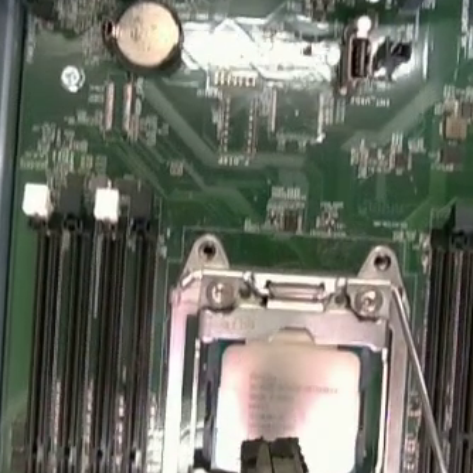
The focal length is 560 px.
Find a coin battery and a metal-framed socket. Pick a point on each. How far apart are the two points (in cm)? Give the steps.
Coin battery: pixel (142, 30), depth: about 17.3 cm
Metal-framed socket: pixel (184, 367), depth: about 17.7 cm
Gap in the image plane: about 10.6 cm
Depth gap = 17.7 - 17.3 = 0.4 cm
Straight-line distance = sqrt(gap in the image plane^2 + depth gap^2) = sqrt(10.6^2 + 0.4^2) = 10.6 cm
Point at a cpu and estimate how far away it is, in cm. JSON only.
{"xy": [291, 391], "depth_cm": 17.1}
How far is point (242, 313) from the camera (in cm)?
17.3
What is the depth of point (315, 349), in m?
0.17
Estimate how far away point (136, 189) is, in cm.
17.9
